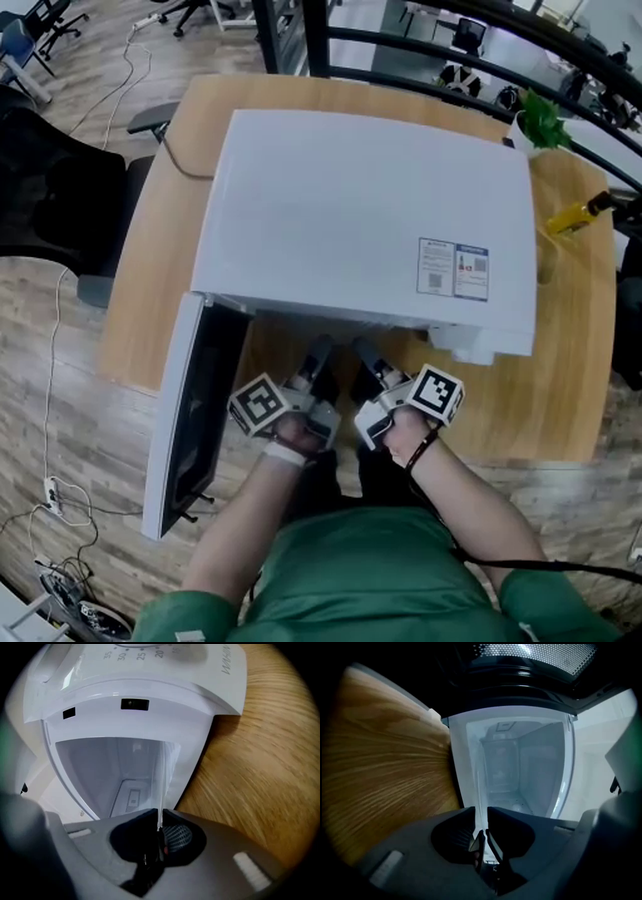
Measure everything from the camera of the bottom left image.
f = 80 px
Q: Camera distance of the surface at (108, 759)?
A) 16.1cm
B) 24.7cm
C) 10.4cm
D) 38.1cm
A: B) 24.7cm
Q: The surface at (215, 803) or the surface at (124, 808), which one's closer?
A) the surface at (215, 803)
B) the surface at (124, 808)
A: A) the surface at (215, 803)
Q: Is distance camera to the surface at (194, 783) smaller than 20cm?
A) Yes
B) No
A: A) Yes
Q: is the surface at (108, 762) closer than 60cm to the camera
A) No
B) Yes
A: B) Yes
